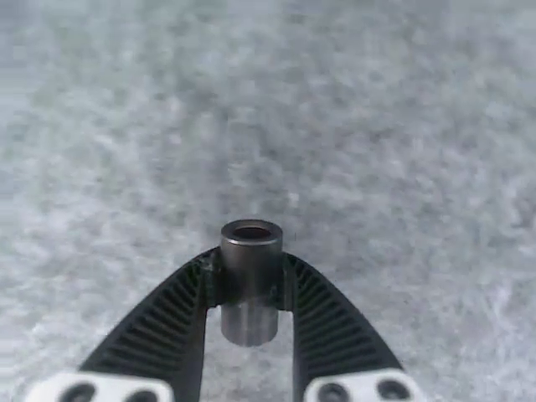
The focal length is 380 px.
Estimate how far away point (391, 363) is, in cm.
8.2
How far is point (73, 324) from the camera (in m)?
0.140
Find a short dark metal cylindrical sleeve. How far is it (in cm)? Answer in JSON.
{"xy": [252, 242], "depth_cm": 10.8}
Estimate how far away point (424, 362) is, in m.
0.143
